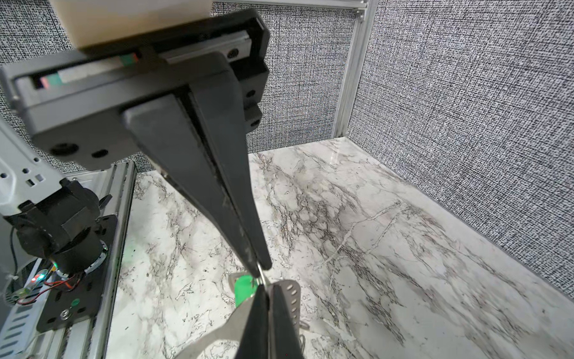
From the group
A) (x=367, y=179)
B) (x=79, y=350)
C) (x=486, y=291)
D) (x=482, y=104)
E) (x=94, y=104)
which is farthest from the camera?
(x=367, y=179)

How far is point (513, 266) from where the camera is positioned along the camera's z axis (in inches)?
17.48

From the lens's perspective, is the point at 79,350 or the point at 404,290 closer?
the point at 79,350

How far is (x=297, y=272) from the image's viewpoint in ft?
1.272

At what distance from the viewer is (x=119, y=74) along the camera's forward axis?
2.81 inches

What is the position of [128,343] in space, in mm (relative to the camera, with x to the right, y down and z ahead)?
(-218, 210, 281)

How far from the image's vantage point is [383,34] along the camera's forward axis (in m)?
0.649

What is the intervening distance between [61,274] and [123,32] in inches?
17.25

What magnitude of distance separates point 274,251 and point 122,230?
1.015ft

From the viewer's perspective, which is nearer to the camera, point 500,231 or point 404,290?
point 404,290

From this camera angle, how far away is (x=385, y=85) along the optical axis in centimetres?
67.9

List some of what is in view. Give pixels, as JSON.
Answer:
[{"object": "keyring", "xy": [303, 340]}, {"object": "green-tagged key", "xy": [244, 285]}]

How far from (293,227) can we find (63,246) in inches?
14.64

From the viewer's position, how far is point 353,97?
31.47 inches

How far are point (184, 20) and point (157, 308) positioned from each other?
373 millimetres

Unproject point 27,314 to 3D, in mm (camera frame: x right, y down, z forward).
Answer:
(-382, 186, 289)

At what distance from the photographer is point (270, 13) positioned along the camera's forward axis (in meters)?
0.566

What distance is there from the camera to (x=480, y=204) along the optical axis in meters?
0.526
